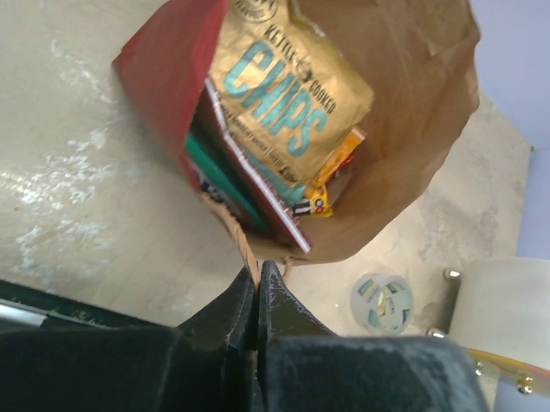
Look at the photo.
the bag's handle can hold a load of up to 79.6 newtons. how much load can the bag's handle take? the handle can take up to 79.6 newtons.
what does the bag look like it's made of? paper
Tell me if pixel (480, 53) is nearer to the camera than 50 centimetres. (yes/no) no
What depth does the camera see the small tape roll located at (385, 301) at? A rough figure will do. 56 centimetres
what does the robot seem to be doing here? it seems to be holding a bag of snacks by its handle, maybe to lift or move it.
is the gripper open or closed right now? closed, or nearly so
